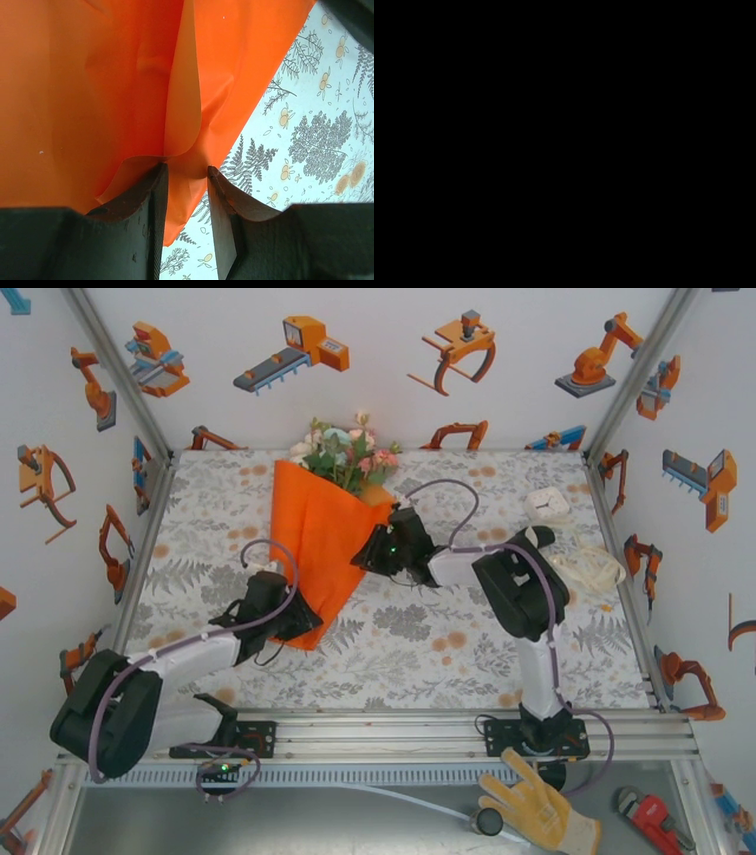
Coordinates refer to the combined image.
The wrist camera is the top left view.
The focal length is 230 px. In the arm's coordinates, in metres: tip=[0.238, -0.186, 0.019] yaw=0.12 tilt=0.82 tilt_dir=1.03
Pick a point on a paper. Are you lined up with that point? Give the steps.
Paper: pixel (187, 175)
Going straight down, the gripper lands at: (186, 169)
Error right in the picture ≈ 0.001 m
Error up in the picture ≈ -0.005 m
Picture right, in the arm's axes = (cos(yaw), sin(yaw)) = (cos(0.12), sin(0.12)) = (0.993, 0.120)
Picture up, in the arm's axes = (-sin(yaw), cos(yaw)) = (-0.120, 0.993)
Move = error right × picture right + error up × picture up = 0.001 × (0.993, 0.120) + (-0.005) × (-0.120, 0.993) = (0.002, -0.005) m
Goal = tip + move = (0.238, -0.186) + (0.002, -0.005) = (0.240, -0.191) m
Length of the move = √(0.002² + (-0.005)²) = 0.005 m
Lined up (within 0.02 m)? 0.005 < 0.02, so yes
